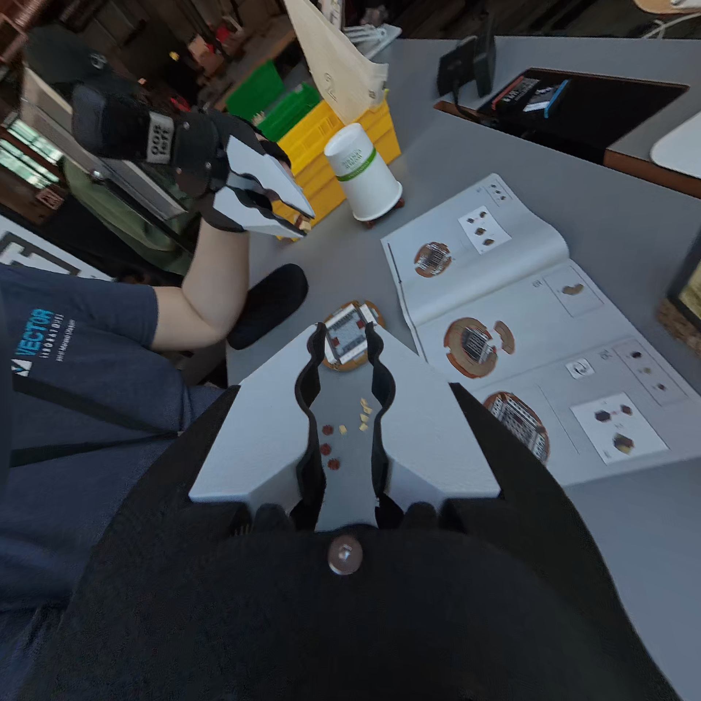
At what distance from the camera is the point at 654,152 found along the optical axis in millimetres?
301

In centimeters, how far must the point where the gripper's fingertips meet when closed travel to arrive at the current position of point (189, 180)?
25.6

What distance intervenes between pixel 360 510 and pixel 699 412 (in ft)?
0.906

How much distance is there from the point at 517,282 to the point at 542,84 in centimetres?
35.6

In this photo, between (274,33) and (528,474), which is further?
(274,33)

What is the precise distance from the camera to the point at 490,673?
0.038 metres

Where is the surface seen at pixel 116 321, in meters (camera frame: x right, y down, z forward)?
(-0.325, -0.040, 0.408)

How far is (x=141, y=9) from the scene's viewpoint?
432.4 centimetres

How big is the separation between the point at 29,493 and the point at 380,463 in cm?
39.1

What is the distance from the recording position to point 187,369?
2.246ft

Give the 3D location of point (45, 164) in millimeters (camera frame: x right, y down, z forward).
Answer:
(-4421, -2699, 4267)

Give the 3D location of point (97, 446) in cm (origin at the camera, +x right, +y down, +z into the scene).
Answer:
(-28.6, 10.9, 33.2)

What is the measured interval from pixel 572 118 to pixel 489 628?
0.553m

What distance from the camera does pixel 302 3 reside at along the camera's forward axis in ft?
1.470

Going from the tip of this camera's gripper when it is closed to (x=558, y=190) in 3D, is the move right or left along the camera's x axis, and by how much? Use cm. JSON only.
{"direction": "right", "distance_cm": 24.5}

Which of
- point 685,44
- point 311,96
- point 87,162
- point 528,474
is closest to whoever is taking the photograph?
point 528,474

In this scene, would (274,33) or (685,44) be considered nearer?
(685,44)

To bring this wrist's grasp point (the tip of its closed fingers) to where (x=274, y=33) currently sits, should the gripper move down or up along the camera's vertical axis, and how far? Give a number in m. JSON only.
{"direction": "up", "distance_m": 1.776}

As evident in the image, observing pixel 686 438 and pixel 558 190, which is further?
pixel 558 190

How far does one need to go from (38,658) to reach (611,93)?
842mm

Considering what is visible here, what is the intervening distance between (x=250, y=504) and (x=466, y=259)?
1.193 feet

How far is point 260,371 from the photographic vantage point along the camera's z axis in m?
0.100

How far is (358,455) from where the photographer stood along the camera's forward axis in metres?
0.322

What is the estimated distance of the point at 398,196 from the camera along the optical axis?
46.9 centimetres

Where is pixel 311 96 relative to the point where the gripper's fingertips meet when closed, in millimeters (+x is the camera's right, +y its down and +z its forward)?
(-105, -685, 655)

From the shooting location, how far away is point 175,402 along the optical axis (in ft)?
1.357

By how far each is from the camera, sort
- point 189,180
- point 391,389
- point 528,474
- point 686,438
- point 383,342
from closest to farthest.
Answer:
point 528,474 → point 391,389 → point 383,342 → point 686,438 → point 189,180
